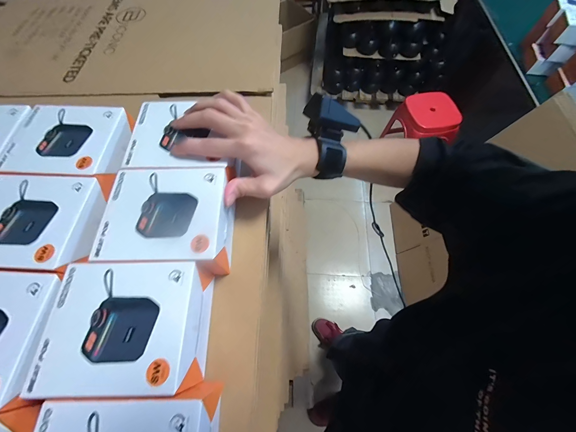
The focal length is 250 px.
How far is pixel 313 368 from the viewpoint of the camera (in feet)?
3.902

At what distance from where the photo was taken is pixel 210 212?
0.775ft

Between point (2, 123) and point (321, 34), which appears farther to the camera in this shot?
point (321, 34)

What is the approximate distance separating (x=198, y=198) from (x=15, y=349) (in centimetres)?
17.7

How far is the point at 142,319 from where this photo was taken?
0.644ft

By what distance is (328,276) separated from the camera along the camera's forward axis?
1.356 m

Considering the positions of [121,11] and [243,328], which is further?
[121,11]

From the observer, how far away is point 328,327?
1.212 metres

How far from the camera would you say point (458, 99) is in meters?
1.556

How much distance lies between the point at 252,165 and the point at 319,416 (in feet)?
3.898

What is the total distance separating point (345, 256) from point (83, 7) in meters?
1.335

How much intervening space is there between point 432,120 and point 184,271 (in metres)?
1.511

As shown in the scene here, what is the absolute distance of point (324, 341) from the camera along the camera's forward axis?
1.214 metres

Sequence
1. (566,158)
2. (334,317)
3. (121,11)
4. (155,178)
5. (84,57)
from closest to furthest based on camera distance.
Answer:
(155,178), (84,57), (121,11), (566,158), (334,317)

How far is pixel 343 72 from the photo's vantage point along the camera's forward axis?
1.670 meters

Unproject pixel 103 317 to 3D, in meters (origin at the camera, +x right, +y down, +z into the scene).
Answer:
(-0.148, 0.081, 0.198)

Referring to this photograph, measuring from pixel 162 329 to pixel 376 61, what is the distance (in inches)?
74.95

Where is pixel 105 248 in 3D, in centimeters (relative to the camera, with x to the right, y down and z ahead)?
(-16.4, 2.9, 22.2)

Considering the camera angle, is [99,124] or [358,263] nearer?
[99,124]

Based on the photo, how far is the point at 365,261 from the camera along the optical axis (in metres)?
1.416

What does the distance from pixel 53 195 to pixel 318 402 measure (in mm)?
1185

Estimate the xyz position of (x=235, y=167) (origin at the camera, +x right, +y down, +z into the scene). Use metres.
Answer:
(-0.062, -0.057, 0.288)

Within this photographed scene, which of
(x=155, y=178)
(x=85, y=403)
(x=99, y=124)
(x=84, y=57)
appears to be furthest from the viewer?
(x=84, y=57)
